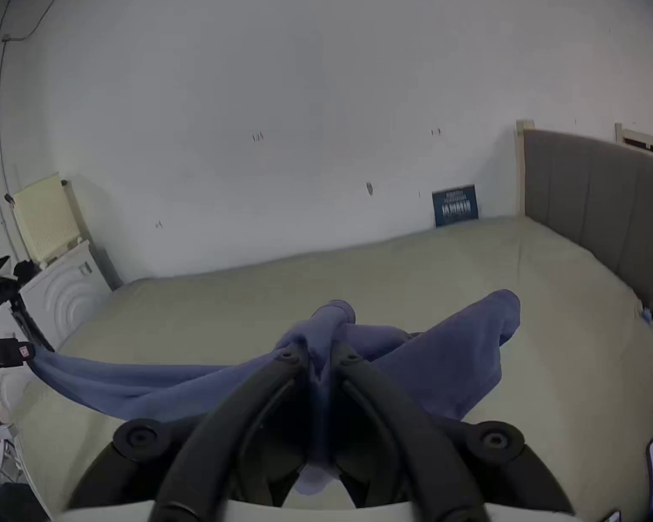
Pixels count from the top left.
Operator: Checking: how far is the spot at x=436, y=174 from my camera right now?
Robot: 76.4 cm, roughly.
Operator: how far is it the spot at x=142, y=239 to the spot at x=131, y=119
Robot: Looks like 61.4 cm.
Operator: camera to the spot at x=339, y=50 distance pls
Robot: It's 58.7 cm away.
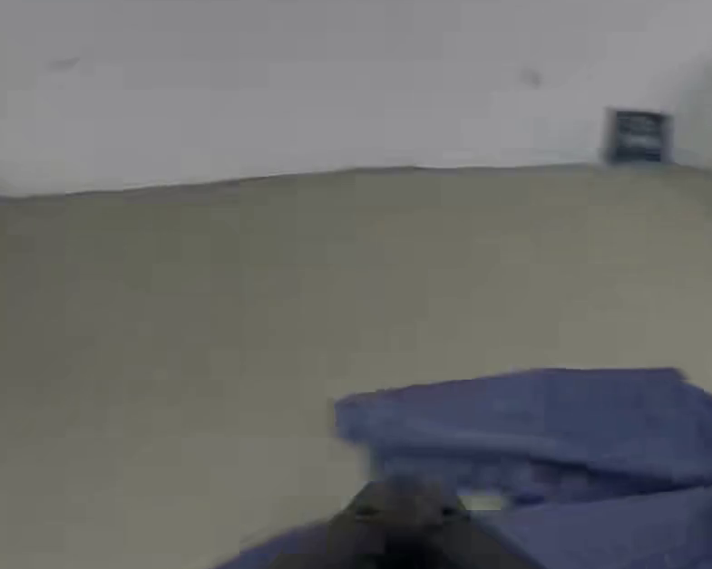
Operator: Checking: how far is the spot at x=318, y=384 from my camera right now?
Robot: 51.1 cm, roughly.
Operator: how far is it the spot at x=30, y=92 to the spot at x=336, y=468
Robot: Looks like 100.0 cm.
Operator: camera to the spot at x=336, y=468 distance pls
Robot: It's 42.1 cm away.
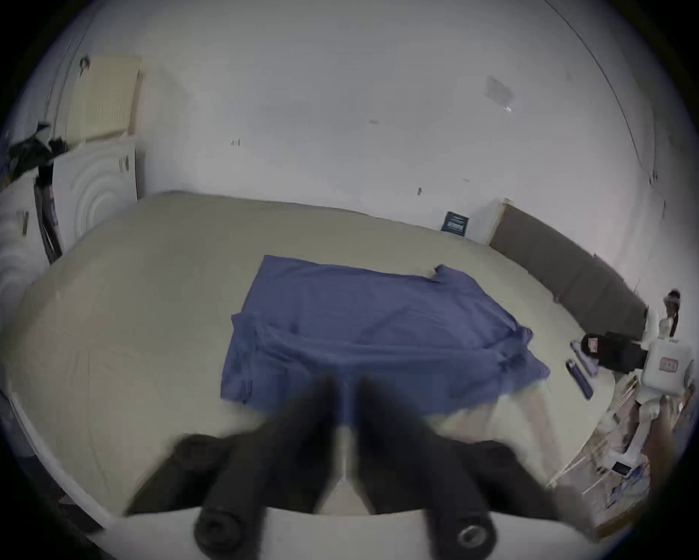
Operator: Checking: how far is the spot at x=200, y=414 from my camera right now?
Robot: 18.3 cm, roughly.
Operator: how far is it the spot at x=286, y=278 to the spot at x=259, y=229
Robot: Looks like 29.4 cm.
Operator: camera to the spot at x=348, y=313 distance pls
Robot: It's 38.7 cm away.
